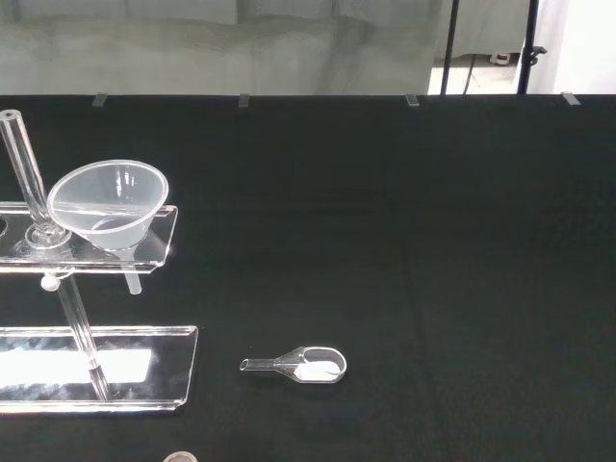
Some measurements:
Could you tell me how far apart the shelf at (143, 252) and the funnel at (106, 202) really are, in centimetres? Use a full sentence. The direct distance between the shelf at (143, 252) and the funnel at (106, 202) works out to 5.8 cm.
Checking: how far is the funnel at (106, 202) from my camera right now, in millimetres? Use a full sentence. From where the picture was taken, the funnel at (106, 202) is about 486 mm away.
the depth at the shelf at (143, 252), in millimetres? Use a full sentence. Looking through the camera, the shelf at (143, 252) is about 466 mm away.
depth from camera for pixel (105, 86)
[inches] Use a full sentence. Pixel (105, 86) is at a depth of 56.5 in.
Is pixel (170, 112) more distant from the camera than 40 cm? yes
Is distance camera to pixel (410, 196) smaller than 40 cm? no
